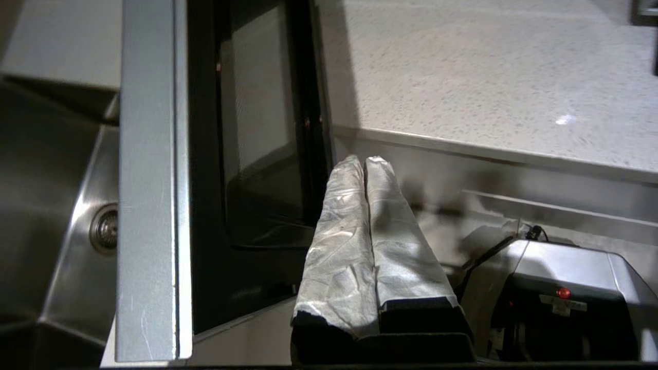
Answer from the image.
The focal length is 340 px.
farther from camera (the point at <631, 50> vs the point at <498, 291>)	the point at <498, 291>
camera depth of the point at <109, 254>	0.770 metres
the point at <590, 38> compared to the point at <49, 334>, nearer	the point at <590, 38>
